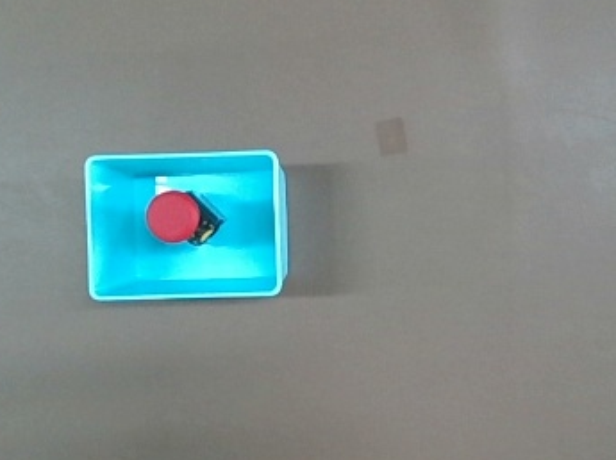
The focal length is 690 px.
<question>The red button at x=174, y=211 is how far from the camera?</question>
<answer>The camera is 19.6 inches from the red button at x=174, y=211.</answer>
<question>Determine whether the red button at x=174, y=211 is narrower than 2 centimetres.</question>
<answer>nope</answer>
